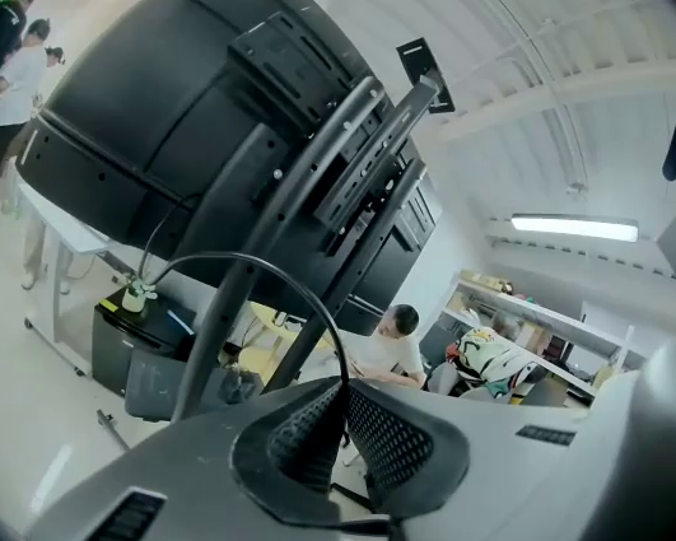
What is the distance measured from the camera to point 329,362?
1.292 m

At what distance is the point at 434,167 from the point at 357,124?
205.8 centimetres

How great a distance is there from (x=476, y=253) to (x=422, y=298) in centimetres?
145.5

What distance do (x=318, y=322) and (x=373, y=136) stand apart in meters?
0.433

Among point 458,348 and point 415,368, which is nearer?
point 458,348

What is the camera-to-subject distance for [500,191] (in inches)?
75.27

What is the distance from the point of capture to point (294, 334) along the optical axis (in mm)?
1077

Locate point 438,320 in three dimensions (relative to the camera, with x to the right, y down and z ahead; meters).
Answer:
(1.372, 0.677, 2.387)

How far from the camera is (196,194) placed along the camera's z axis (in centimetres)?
29.8

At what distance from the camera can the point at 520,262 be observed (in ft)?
7.650

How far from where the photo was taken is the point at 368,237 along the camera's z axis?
0.429 meters

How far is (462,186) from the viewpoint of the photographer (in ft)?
7.144

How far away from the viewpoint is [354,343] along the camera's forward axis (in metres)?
1.311

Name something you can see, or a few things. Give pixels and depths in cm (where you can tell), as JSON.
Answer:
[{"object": "thin black cable", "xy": [251, 259]}, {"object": "screen stand", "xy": [283, 203], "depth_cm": 28.0}]

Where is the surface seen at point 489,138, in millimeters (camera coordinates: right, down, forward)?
(1490, -1341, 1386)

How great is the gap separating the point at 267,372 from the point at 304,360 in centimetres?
106.2

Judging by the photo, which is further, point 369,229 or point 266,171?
point 369,229

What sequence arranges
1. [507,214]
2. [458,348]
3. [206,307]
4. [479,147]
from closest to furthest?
[458,348] → [206,307] → [479,147] → [507,214]
